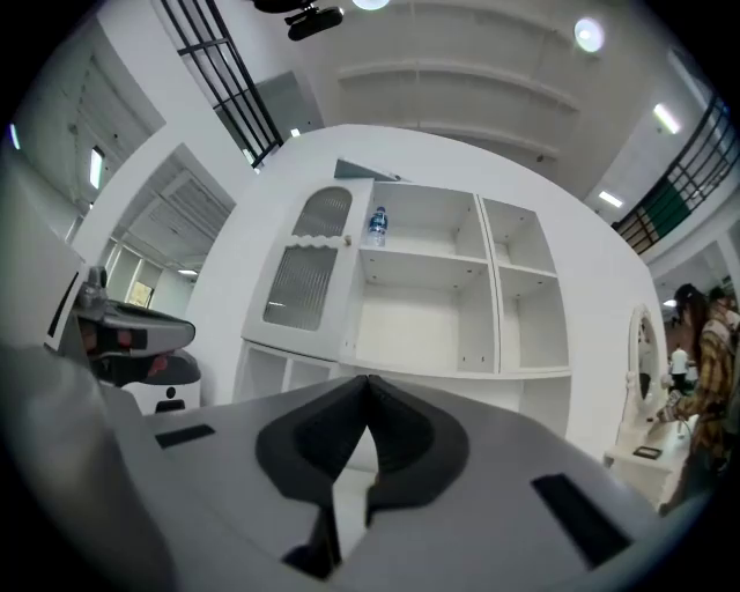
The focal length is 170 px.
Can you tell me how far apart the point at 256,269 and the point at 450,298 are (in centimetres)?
100.3

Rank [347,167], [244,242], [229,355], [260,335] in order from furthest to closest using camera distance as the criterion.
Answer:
[244,242] → [229,355] → [347,167] → [260,335]

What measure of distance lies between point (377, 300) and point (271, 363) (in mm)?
449

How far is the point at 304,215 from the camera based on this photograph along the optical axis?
0.551 metres

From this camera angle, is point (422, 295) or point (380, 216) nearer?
point (380, 216)

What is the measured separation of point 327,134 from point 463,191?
1.862 metres

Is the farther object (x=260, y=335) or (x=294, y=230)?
(x=294, y=230)

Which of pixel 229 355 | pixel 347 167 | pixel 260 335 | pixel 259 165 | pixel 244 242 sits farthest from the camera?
pixel 259 165

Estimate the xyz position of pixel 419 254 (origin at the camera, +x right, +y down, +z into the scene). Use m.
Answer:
(0.136, -0.108, 0.479)

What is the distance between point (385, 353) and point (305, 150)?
76.87 inches

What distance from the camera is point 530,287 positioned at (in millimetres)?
499

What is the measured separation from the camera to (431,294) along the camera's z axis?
674 millimetres

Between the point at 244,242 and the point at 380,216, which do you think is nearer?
the point at 380,216

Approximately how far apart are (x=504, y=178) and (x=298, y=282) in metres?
1.433

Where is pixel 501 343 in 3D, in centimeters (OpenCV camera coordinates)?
(32.6, 12.8, 37.0)

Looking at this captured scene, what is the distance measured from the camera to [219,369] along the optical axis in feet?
2.232

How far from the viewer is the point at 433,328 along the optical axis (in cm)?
62.6

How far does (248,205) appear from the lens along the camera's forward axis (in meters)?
1.204

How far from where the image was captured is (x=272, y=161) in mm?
1487

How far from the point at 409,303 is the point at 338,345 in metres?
0.369

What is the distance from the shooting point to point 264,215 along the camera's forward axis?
3.511 ft

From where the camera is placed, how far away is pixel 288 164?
1337mm

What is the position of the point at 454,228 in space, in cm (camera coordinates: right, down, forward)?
(38.3, -29.7, 72.8)
